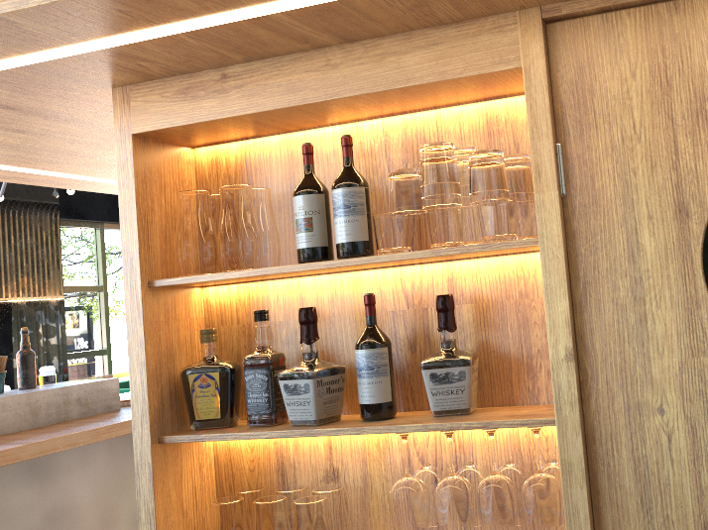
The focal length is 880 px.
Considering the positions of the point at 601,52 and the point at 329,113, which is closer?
the point at 601,52

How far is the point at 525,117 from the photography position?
206 centimetres

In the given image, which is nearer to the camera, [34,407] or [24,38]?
[24,38]

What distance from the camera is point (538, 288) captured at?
80.6 inches

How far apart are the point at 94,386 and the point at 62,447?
0.75 metres

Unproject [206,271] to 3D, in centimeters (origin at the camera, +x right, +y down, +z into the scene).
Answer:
(-35, 2, 223)

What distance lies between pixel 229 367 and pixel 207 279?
0.76 ft

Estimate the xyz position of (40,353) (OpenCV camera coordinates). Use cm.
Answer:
(-292, 82, 895)

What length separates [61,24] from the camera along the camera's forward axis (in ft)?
5.91

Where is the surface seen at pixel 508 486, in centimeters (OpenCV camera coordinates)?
(33, 48, 190)

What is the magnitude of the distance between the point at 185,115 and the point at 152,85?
0.13 metres

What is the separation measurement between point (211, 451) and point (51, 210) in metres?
7.32

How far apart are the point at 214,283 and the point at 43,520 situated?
2.09 m

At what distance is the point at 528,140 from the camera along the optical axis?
2.06m

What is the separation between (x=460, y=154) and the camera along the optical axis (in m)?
2.00

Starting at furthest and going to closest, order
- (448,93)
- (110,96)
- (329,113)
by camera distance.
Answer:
(110,96), (329,113), (448,93)

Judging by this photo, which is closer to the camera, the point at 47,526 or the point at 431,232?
the point at 431,232

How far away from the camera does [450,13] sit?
6.00 ft

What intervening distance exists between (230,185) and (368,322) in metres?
0.47

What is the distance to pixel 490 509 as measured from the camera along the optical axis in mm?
1891

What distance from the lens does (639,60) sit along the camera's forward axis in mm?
1735

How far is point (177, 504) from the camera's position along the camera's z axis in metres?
2.31

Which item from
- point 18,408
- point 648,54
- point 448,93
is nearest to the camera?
point 648,54
